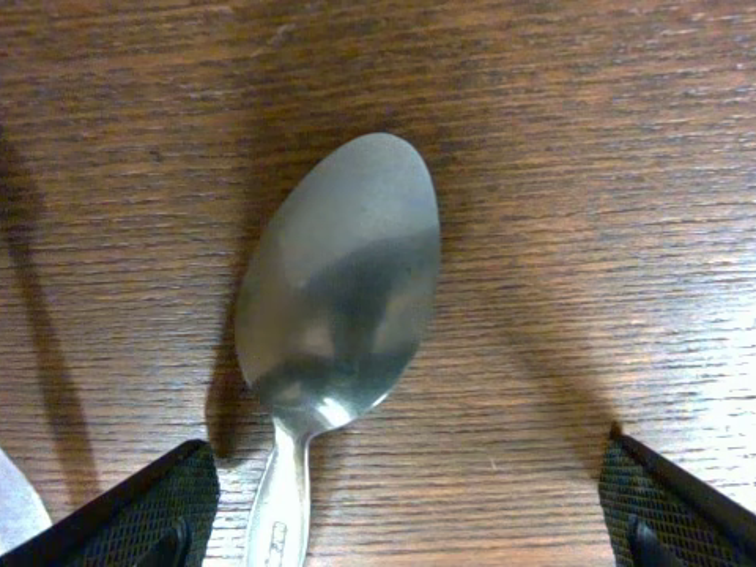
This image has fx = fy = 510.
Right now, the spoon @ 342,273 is 4.2 centimeters from the gripper tips.
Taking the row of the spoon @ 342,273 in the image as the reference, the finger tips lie below it.
